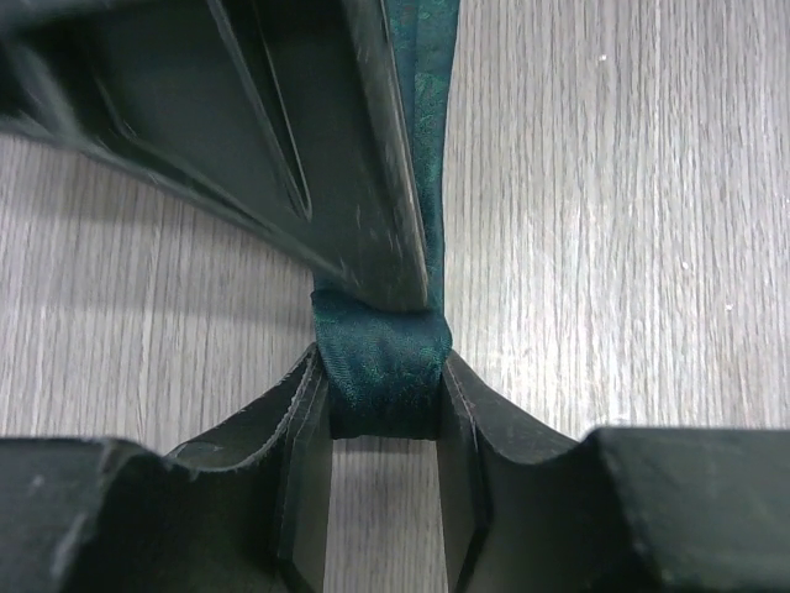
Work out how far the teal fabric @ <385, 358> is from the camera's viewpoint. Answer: 5.0 in
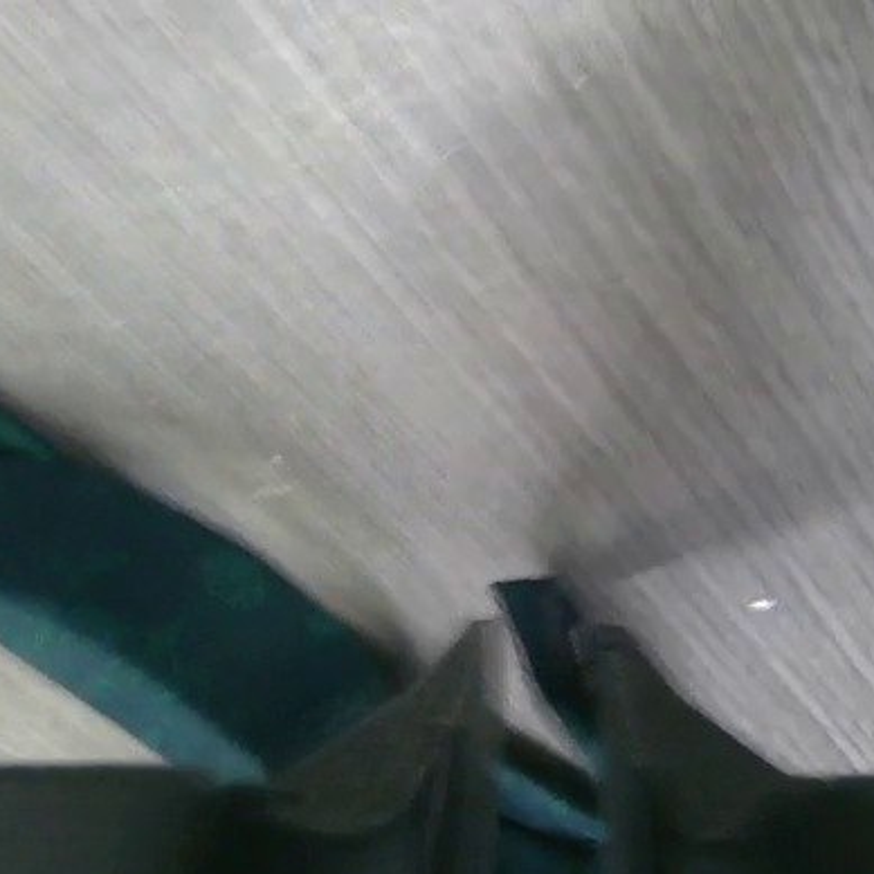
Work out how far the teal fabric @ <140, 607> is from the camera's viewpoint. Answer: 6.0 in
